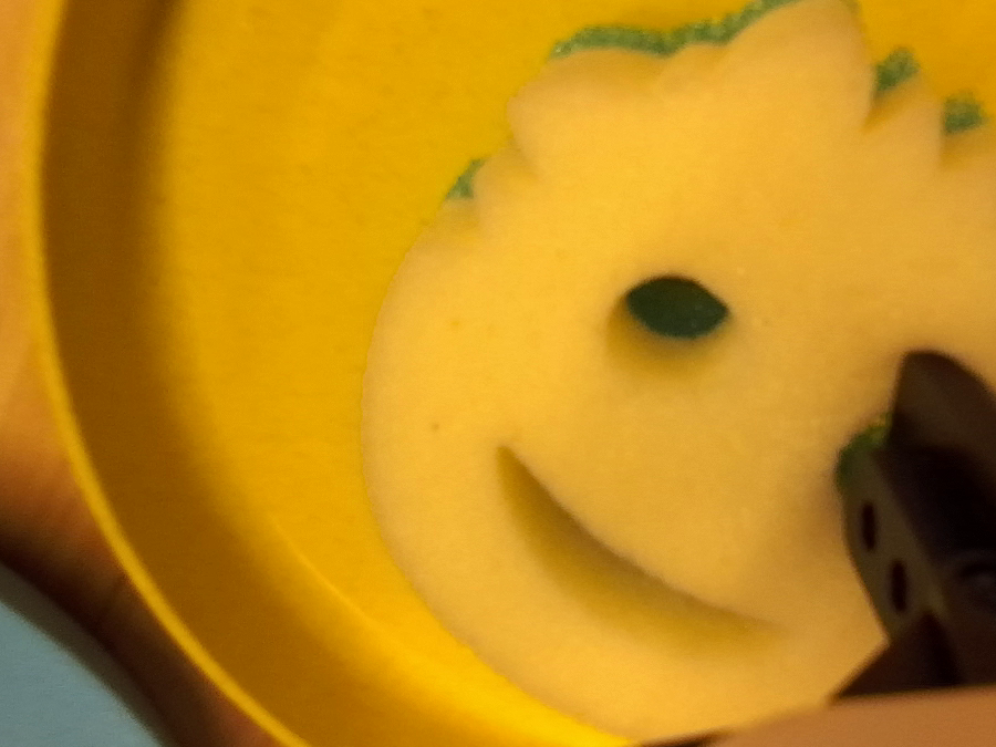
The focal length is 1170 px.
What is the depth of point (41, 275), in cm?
16.4
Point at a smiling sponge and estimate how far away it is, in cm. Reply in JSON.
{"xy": [748, 219], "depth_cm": 13.8}
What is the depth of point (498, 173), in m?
0.141
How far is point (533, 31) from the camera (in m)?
0.177
